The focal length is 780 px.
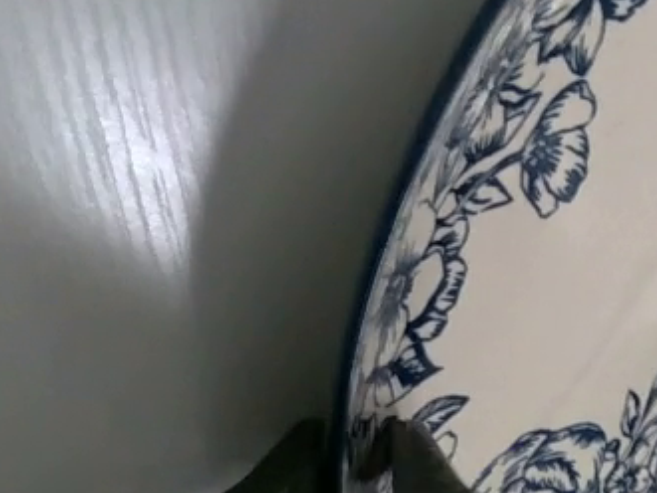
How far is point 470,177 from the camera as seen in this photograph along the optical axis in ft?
0.446

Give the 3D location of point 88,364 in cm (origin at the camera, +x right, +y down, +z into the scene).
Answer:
(-3.3, 1.7, 11.0)

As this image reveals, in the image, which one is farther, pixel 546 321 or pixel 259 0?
pixel 546 321

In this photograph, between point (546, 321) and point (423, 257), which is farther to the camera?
point (546, 321)

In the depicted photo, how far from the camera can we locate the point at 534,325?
0.164 meters

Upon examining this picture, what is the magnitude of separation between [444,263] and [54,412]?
0.069 meters

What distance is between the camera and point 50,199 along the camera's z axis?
100 mm

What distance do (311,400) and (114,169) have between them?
56 millimetres

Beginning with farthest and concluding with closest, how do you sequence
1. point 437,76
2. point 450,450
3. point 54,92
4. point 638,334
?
point 638,334 → point 450,450 → point 437,76 → point 54,92

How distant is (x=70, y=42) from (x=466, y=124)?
0.063m

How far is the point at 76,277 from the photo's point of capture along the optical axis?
10.5 cm

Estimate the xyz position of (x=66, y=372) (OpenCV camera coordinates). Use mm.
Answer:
(-36, 18, 108)

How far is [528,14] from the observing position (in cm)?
13.1

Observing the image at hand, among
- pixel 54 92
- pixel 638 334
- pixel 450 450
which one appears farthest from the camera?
pixel 638 334

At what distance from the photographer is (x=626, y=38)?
0.488ft

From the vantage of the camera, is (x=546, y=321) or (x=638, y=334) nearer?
(x=546, y=321)

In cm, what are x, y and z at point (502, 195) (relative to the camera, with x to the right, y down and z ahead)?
(3.2, -0.9, 14.3)

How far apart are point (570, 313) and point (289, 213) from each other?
0.264ft

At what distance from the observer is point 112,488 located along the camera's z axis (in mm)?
118

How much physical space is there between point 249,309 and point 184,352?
0.041 ft

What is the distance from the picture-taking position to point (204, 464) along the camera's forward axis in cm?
12.8

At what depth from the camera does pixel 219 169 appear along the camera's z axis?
4.44 inches

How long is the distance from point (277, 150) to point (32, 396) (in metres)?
0.049
